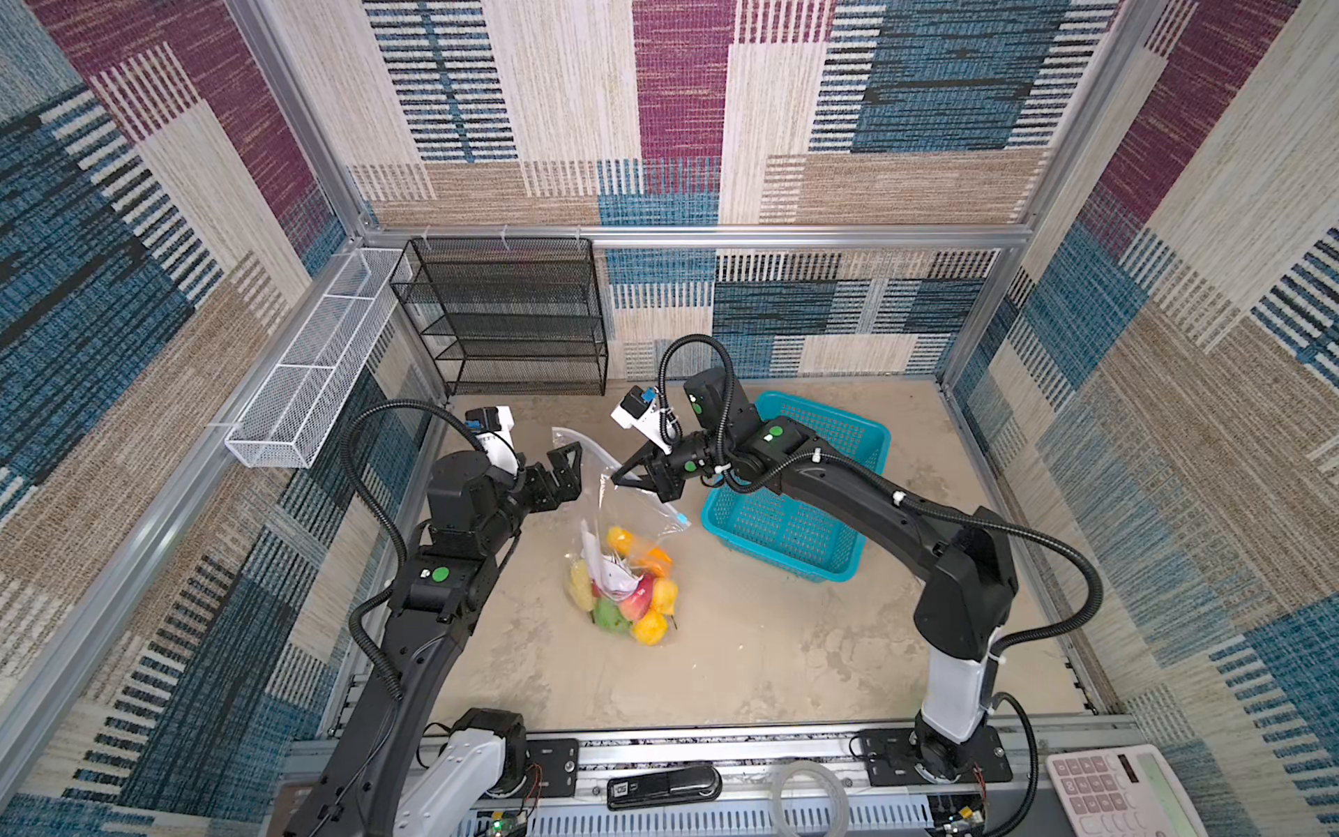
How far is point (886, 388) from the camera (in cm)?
123.4
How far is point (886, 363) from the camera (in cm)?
124.2
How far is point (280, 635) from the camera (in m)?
0.759
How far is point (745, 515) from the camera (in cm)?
101.4
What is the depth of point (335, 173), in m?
0.849
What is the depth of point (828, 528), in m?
0.994
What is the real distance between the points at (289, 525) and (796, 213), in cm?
96.6
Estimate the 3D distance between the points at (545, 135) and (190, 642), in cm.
83.0
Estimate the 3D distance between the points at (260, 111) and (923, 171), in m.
1.005
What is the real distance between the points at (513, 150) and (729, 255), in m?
0.418
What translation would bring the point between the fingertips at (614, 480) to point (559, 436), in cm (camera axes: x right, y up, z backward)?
-8.8, 6.2, -5.0
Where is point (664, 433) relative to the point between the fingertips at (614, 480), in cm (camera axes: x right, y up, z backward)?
7.3, 6.6, 7.2
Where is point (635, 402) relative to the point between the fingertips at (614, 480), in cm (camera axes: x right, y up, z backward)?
3.7, 10.5, 8.0
